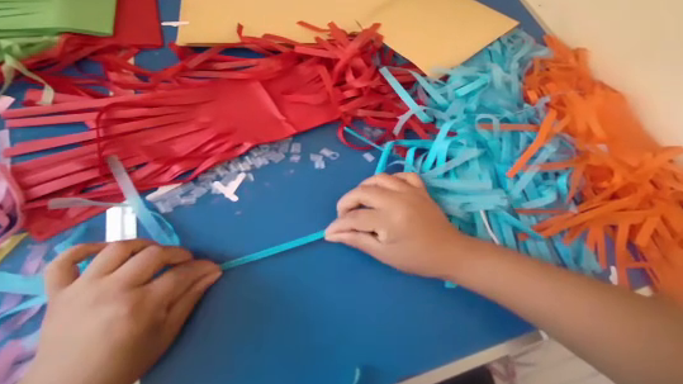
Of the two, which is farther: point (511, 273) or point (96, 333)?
point (511, 273)

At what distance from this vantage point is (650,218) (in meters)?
0.447

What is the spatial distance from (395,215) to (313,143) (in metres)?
0.143

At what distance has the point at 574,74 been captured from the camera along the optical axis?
0.481 m

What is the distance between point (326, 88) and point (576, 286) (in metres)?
0.328

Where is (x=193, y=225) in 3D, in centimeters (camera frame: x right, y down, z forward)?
(-12.7, 3.4, 39.8)

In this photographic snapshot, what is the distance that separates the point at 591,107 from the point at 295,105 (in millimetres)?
348

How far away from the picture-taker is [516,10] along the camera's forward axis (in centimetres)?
53.2

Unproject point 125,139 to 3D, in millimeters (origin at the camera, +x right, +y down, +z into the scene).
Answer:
(-202, -67, 400)

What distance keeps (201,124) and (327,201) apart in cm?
16.2

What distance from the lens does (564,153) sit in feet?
1.434

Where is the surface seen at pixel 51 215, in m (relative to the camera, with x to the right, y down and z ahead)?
(-0.232, 0.019, 0.377)

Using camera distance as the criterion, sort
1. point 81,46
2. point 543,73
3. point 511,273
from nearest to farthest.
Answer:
1. point 511,273
2. point 81,46
3. point 543,73

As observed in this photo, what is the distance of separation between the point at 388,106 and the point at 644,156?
303mm

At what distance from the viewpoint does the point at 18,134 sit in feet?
1.299

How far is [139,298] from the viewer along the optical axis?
318 mm

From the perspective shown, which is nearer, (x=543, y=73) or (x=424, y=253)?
(x=424, y=253)

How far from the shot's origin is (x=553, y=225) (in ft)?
1.413

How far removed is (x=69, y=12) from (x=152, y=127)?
0.644ft

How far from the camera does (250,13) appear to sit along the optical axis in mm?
468

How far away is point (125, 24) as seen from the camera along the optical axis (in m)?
0.429

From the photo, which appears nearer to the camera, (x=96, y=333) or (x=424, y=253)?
(x=96, y=333)

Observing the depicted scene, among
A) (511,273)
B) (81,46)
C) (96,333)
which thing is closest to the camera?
(96,333)
